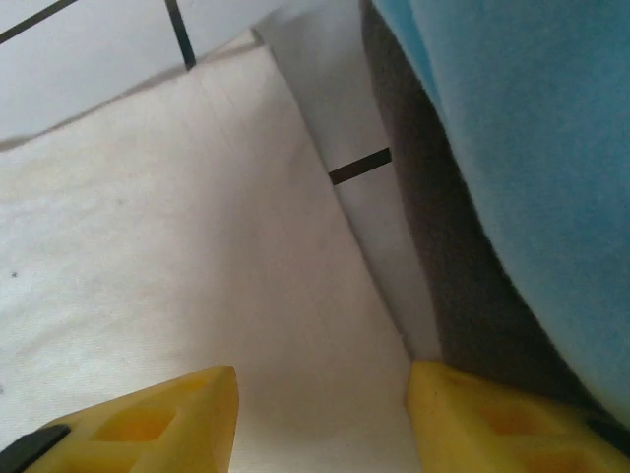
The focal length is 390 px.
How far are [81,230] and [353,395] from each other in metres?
0.098

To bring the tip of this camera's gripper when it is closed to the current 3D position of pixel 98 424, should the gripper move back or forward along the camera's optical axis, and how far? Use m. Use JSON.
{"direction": "back", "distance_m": 0.028}

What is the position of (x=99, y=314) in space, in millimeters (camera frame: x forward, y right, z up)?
(118, -66, -23)

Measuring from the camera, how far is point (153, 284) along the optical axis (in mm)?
115

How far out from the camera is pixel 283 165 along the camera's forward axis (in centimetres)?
11.1

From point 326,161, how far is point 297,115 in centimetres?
1.6

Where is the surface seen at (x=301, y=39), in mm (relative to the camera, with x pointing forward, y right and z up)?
(114, -4, 59)

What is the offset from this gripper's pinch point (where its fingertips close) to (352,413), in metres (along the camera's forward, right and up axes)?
(0.005, 0.008, -0.009)

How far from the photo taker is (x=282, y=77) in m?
0.114

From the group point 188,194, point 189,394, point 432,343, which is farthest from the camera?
point 188,194

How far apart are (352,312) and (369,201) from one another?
1.17 inches

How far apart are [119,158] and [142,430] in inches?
3.39

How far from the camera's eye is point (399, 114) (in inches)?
3.92

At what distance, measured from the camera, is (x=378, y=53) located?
10.5cm

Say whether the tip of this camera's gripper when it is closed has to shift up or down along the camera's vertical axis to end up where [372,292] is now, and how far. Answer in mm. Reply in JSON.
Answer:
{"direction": "up", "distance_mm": 21}

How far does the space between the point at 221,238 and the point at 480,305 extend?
71 millimetres

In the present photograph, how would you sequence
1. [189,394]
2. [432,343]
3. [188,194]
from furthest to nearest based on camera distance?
[188,194]
[432,343]
[189,394]

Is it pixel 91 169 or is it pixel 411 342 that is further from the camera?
pixel 91 169

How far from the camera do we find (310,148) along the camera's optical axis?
0.359 ft

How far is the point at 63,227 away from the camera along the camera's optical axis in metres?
0.126

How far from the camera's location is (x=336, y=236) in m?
0.105

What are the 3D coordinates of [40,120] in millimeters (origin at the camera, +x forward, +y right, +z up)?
(133, -95, 42)

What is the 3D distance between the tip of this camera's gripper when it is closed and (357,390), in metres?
0.011

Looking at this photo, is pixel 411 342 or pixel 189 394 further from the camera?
pixel 411 342

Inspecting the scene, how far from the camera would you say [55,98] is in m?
0.133

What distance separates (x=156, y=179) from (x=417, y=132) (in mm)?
79
